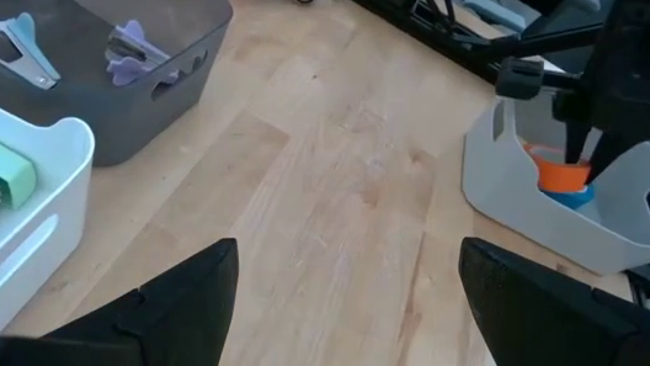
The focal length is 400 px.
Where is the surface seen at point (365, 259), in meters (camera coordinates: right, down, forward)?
(0.030, 0.058, 0.307)

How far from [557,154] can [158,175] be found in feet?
1.17

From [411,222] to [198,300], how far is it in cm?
28.8

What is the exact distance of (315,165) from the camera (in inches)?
13.44

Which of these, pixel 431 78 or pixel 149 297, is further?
pixel 431 78

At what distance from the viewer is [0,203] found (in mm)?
214

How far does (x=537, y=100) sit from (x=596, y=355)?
16.65 inches

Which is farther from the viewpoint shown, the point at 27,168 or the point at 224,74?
the point at 224,74

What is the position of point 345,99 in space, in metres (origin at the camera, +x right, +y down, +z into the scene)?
(0.020, -0.086, 0.409)

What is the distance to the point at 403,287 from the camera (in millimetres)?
306

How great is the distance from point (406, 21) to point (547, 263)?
1.119 ft

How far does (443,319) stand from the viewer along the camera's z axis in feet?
1.00

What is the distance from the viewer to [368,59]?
1.531 ft

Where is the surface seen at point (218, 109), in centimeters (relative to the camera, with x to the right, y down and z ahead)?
(-9.0, -6.3, 33.5)

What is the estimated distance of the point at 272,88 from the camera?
0.38 meters

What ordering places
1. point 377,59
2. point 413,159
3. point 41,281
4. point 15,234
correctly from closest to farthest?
point 15,234
point 41,281
point 413,159
point 377,59

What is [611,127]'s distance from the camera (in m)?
0.29

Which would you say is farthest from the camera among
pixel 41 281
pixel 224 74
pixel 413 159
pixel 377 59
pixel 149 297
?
pixel 377 59

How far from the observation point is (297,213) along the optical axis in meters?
0.31

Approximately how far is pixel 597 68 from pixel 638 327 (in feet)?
0.96

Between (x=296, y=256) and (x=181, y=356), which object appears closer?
(x=181, y=356)

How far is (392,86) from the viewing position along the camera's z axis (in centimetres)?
45.3

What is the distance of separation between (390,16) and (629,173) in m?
0.33
